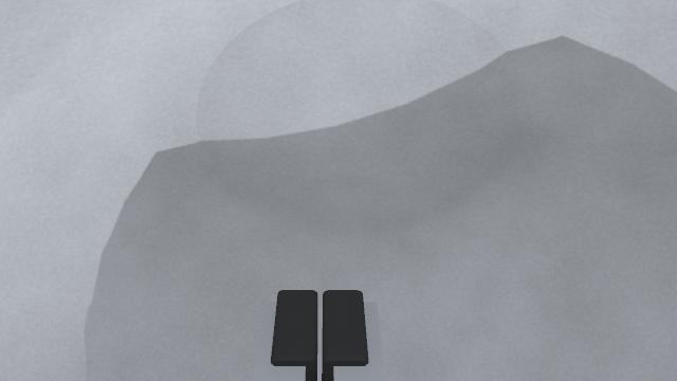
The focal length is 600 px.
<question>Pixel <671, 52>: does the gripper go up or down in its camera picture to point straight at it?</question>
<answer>Up</answer>
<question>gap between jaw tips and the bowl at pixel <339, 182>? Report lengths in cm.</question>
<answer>5.6 cm</answer>
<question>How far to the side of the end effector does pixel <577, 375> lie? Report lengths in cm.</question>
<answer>Right 6.5 cm</answer>
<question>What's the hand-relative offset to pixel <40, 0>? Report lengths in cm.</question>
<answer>Left 4.0 cm, up 5.1 cm and forward 1.6 cm</answer>
